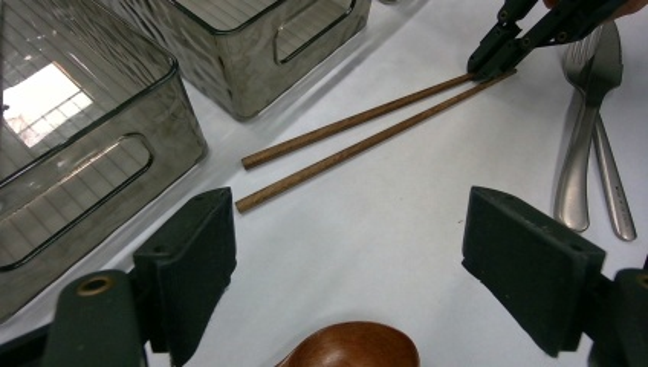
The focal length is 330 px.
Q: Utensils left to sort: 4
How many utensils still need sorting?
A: There are 4 utensils left to sort.
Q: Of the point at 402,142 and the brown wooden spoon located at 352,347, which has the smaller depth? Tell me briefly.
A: The brown wooden spoon located at 352,347 is in front.
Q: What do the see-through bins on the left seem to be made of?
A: Smoky clear plastic
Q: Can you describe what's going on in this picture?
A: Two brown chopsticks lie near the middle, with a dark gripper at their far end and two more dark jaws in the foreground. A fork and a knife rest on the right, and see-through grey bins stand on the left. Part of a shiny brown wooden spoon shows at the bottom.
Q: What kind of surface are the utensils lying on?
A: A plain white surface
